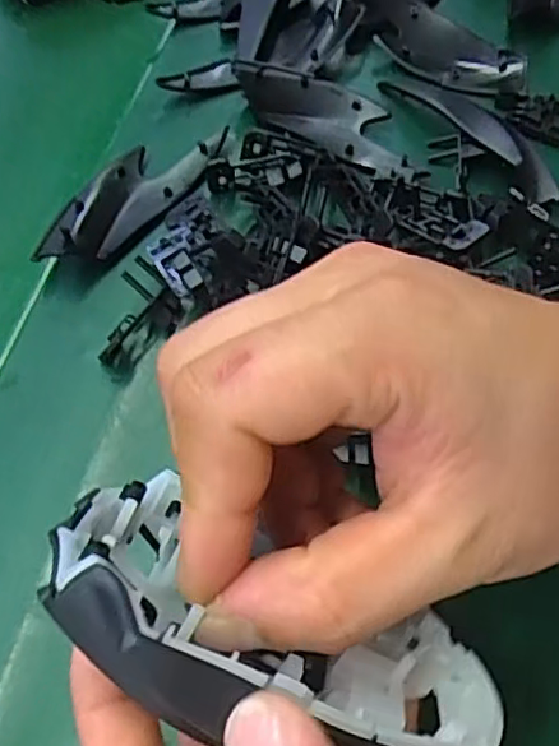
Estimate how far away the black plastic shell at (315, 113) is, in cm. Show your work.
Opposite edges: (243, 94), (416, 171)
Actual span ≈ 8.6 cm
Span in the image = √((416 − 243)² + (171 − 94)²) = 189 px
Focal length ≈ 760 px
Depth = focal length × actual span / span in the image = 760 × 8.6 / 189 = 34.6 cm
